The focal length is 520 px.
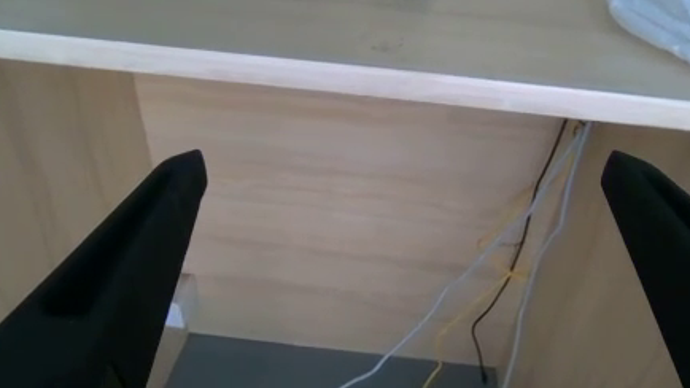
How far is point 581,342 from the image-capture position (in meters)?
0.735

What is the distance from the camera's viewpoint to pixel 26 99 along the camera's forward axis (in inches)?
23.64

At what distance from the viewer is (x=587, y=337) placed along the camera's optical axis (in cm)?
71.3

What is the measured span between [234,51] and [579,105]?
0.187 m

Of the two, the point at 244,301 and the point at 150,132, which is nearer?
the point at 150,132

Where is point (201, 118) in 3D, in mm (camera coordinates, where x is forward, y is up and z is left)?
(851, 122, 237)

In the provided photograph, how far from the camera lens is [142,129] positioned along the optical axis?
864 mm

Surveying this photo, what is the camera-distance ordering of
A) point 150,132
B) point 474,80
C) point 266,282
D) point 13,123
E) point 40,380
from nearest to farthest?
point 40,380 < point 474,80 < point 13,123 < point 150,132 < point 266,282

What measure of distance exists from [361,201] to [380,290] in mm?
223

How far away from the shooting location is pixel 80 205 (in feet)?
2.395

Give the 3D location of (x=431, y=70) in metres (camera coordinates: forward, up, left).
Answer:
(0.275, 0.066, -0.046)

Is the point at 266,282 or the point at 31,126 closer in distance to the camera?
the point at 31,126

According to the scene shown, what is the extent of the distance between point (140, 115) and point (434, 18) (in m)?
0.639

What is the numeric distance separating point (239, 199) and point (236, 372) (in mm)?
422

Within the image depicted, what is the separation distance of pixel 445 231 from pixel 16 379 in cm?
89.2

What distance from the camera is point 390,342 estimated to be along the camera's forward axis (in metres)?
1.135

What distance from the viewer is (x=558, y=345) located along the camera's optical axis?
81.0 cm

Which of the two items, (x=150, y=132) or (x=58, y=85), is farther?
(x=150, y=132)

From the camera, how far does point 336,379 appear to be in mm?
1114

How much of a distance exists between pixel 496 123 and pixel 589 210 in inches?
7.46

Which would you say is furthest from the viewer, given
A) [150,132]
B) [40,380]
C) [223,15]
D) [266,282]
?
[266,282]

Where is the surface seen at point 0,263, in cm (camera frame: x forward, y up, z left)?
(61.0, -8.0, 39.9)

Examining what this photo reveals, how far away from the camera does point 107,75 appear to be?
75.0cm
